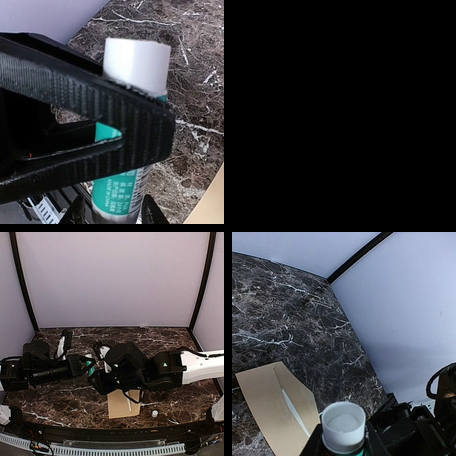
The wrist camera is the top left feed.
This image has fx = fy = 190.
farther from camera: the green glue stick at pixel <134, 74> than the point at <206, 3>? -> nope
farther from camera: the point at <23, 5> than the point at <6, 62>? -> yep
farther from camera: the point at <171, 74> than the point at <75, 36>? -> nope
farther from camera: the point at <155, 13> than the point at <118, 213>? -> yep
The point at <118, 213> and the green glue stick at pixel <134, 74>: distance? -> 57 mm
